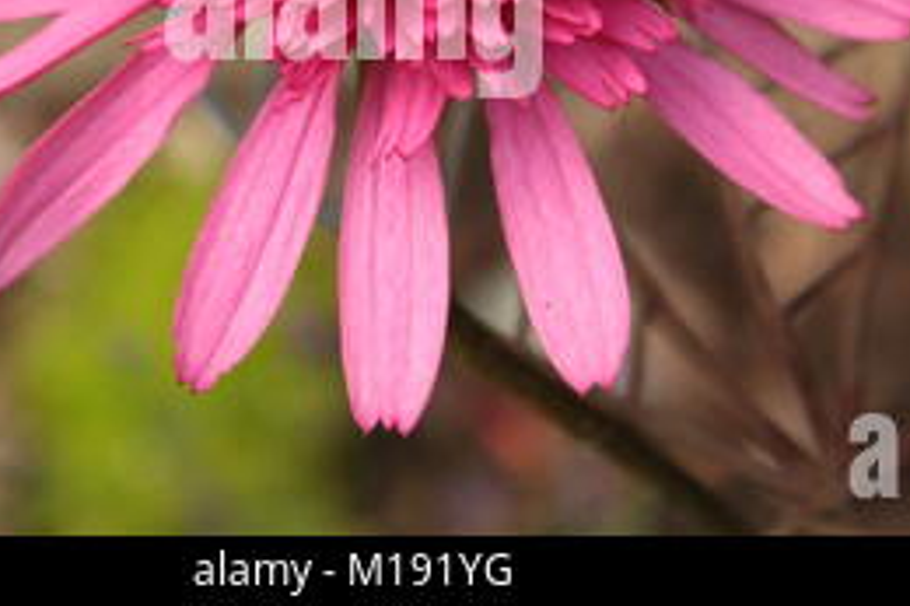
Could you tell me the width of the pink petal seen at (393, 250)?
Approximately 0.008 meters.
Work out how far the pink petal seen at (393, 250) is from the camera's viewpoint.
Approximately 0.219 meters.
